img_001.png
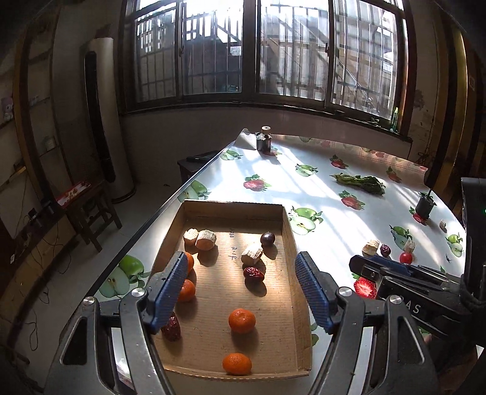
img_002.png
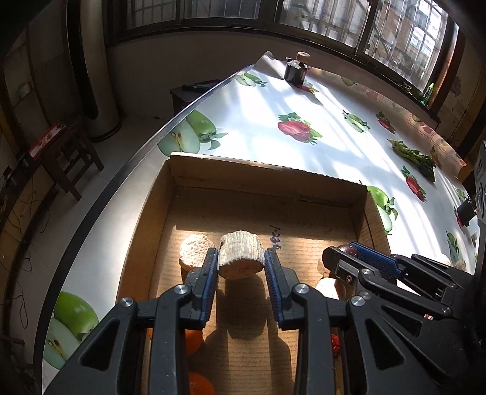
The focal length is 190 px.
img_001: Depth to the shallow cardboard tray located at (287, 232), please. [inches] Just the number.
12.4
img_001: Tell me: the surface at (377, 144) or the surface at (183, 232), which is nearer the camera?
surface at (183, 232)
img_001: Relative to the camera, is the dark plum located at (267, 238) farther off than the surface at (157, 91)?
No.
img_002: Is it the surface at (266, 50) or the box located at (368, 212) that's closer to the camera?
box located at (368, 212)
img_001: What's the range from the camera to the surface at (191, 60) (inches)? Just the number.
50.6
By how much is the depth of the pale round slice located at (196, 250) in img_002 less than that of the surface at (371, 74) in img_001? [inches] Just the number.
31.4
